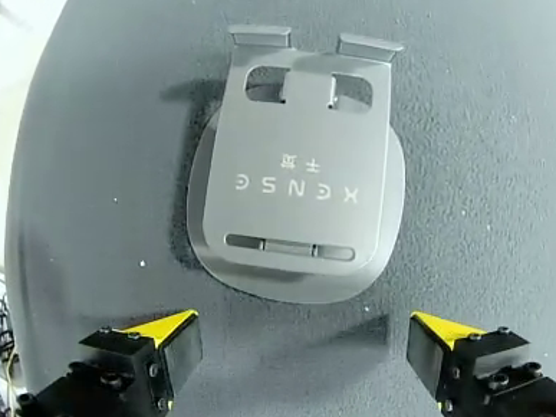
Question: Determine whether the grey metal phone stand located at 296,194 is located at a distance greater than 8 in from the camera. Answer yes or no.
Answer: no

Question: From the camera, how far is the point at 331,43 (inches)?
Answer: approx. 4.6 in

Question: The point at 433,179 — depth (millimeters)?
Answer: approx. 111 mm

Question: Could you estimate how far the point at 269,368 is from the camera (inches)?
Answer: approx. 4.5 in

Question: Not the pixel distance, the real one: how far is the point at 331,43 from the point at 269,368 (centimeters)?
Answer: approx. 14.0 cm

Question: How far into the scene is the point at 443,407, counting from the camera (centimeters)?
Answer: approx. 6.6 cm

